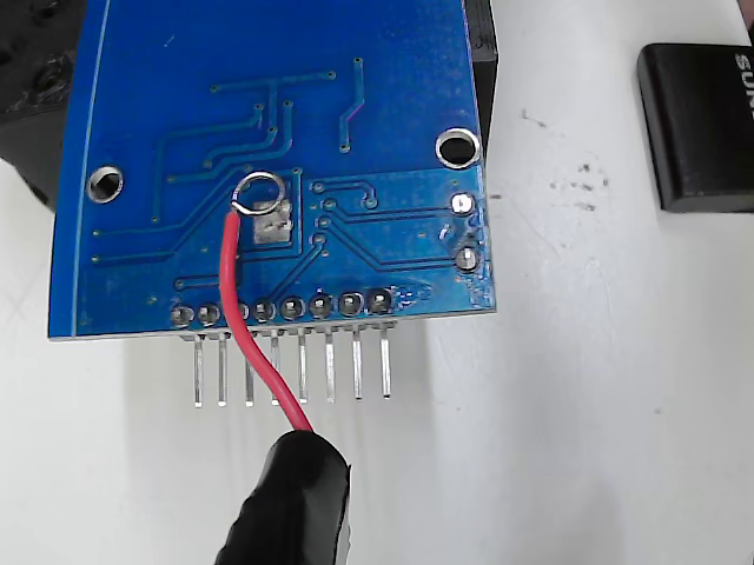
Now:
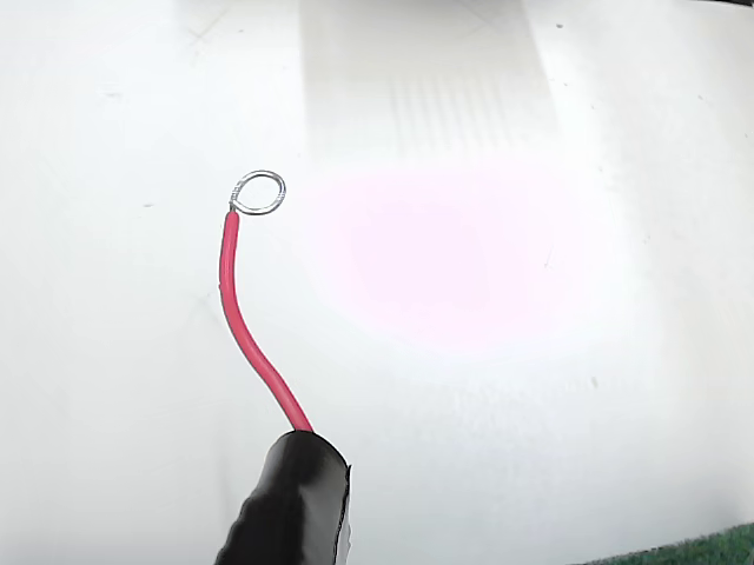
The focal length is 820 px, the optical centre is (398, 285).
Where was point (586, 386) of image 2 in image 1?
out of view
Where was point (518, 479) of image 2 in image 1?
out of view
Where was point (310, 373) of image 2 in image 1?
out of view
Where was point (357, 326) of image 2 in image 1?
out of view
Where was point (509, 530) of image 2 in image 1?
out of view
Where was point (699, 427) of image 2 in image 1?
out of view
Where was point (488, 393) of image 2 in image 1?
out of view
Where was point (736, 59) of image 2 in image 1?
out of view
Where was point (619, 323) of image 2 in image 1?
out of view
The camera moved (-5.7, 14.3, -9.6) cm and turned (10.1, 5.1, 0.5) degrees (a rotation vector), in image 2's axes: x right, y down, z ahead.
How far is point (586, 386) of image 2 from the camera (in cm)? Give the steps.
Same point in image 1: out of view, so can't triangulate
Estimated depth: about 32.4 cm
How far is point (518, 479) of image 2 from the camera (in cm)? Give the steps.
Same point in image 1: out of view, so can't triangulate
Estimated depth: about 30.4 cm
